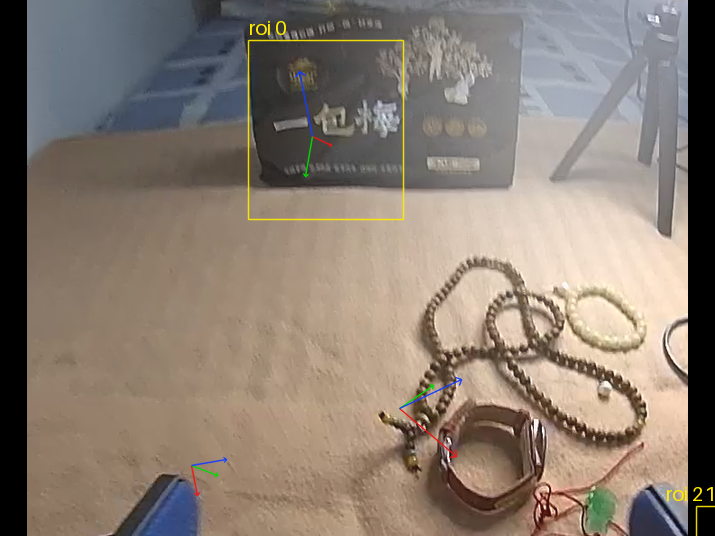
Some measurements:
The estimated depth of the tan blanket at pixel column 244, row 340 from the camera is 363 millimeters.
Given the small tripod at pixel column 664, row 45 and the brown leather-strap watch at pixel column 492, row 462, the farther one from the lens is the small tripod.
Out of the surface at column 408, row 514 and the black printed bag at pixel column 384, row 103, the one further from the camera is the black printed bag at pixel column 384, row 103.
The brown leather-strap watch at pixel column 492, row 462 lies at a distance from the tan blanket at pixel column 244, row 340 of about 178 millimeters.
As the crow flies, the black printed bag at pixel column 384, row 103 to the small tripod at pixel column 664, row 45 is 256 millimeters.
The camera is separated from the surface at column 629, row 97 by 730 millimeters.
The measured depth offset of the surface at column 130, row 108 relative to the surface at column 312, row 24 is 320 millimeters.
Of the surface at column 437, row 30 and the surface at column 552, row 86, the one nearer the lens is the surface at column 437, row 30.
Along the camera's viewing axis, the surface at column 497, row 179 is 496 millimeters out.
